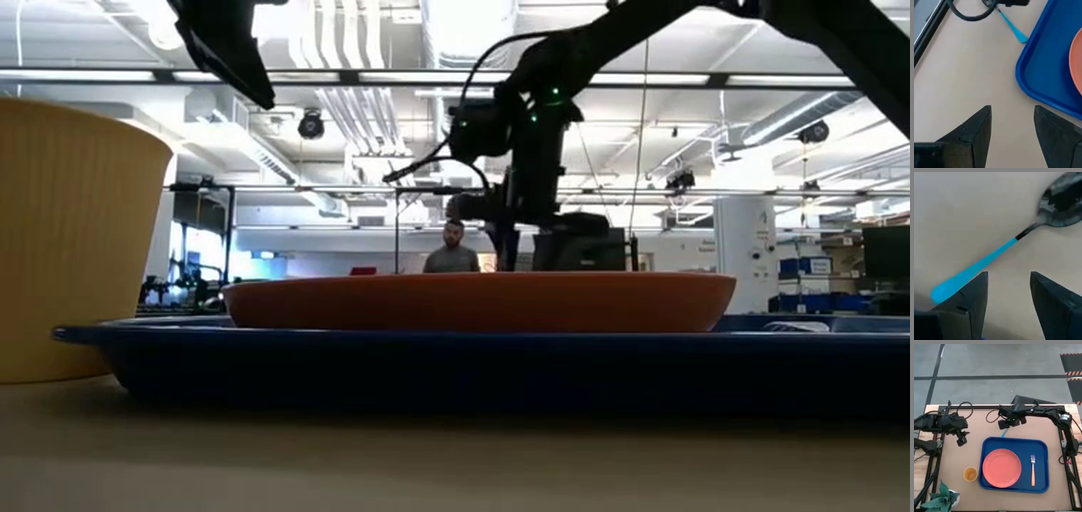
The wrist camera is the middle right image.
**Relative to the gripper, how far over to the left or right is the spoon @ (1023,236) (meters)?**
Probably 0.014 meters to the right.

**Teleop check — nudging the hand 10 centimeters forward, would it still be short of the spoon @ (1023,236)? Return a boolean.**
False

